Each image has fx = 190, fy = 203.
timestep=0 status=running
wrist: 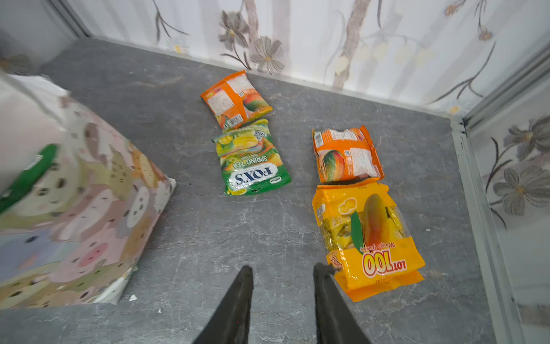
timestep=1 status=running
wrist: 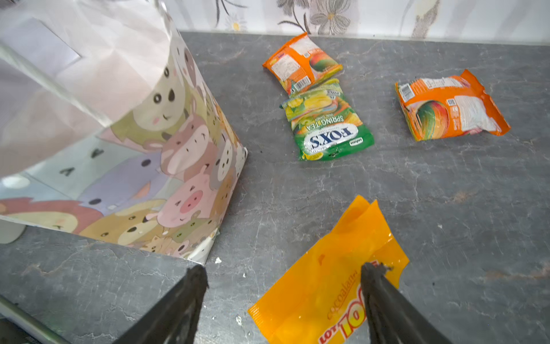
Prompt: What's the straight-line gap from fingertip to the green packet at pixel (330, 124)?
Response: 292 mm

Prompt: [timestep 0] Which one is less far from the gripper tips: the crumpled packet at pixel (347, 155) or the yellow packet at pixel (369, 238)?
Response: the yellow packet

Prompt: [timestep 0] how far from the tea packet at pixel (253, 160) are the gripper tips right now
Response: 314 mm

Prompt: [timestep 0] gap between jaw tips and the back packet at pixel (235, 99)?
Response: 438 mm

